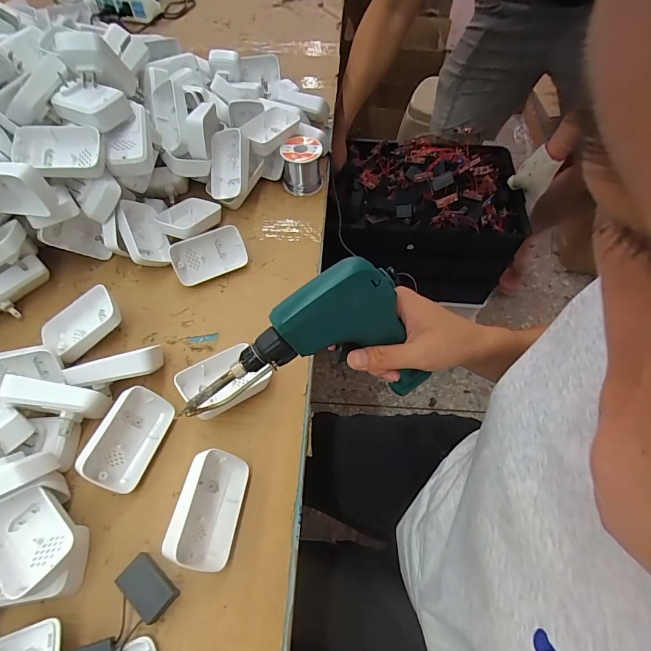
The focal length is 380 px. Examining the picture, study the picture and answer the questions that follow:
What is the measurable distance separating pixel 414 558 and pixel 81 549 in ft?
1.116

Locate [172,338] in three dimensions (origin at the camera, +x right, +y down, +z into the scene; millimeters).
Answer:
(-193, 17, 473)

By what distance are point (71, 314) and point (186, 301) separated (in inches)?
5.33

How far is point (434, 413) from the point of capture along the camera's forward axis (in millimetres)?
629

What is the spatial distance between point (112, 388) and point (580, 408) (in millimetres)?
445

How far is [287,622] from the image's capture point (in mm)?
319

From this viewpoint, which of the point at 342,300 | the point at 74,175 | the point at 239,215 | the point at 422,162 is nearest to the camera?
the point at 342,300

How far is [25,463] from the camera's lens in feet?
1.075

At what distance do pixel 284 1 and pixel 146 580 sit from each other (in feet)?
4.291

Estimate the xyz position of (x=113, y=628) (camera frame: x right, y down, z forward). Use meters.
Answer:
(-0.179, 0.256, 0.313)

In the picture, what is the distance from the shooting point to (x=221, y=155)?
0.570 m

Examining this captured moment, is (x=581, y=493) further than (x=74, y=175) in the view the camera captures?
No

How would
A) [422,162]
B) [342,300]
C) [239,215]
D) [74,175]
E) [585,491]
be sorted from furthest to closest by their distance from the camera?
[422,162] → [239,215] → [74,175] → [342,300] → [585,491]

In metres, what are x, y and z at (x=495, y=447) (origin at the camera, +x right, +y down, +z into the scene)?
(0.125, 0.090, 0.285)

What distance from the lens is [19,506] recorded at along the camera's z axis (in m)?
0.342

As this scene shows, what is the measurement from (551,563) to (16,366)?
1.745 ft

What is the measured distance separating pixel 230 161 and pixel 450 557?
563 mm

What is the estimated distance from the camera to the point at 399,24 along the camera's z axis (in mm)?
855

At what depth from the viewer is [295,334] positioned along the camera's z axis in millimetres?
276

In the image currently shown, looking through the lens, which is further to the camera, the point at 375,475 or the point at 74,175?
the point at 375,475

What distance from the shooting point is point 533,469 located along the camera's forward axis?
10.17 inches

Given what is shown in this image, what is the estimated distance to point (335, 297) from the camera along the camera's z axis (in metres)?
0.272

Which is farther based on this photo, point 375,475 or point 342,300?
point 375,475
